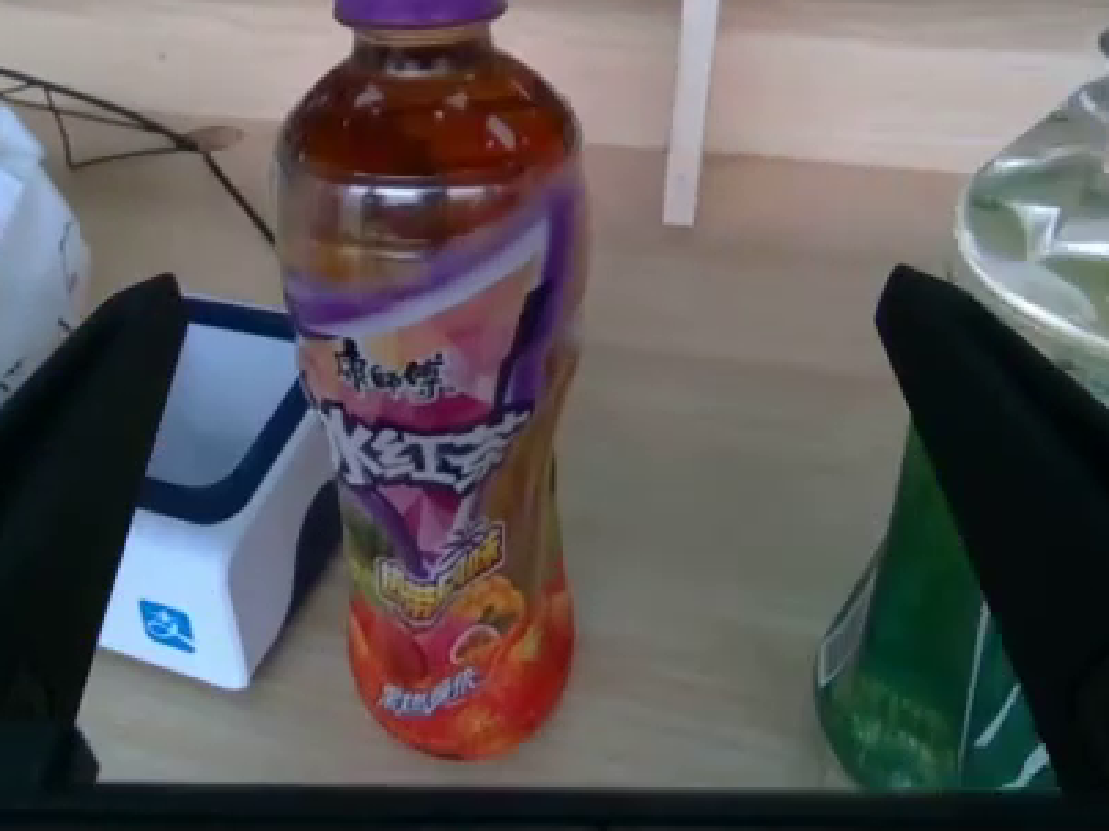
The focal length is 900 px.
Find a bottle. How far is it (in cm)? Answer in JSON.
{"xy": [429, 174], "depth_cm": 15.1}
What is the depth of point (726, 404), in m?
0.38
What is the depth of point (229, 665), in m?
0.26
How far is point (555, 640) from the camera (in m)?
0.24
